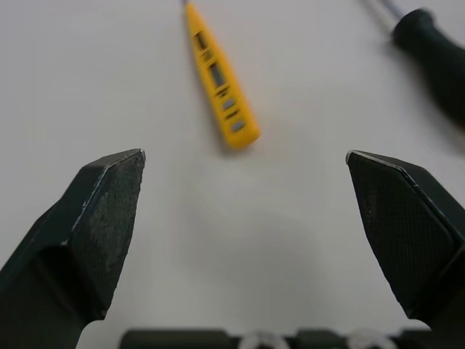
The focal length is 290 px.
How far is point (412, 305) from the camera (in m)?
0.065
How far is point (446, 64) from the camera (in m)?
0.147
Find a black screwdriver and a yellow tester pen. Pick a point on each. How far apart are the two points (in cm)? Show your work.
Black screwdriver: at (415, 34), depth ≈ 15.8 cm
Yellow tester pen: at (237, 123), depth ≈ 13.9 cm
Difference in the image plane ≈ 11.5 cm
Depth difference = 15.8 − 13.9 = 1.9 cm
Straight-line distance = √(difference in the image plane² + depth difference²) = √(11.5² + 1.9²) = 11.7 cm
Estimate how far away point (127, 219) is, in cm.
8.1
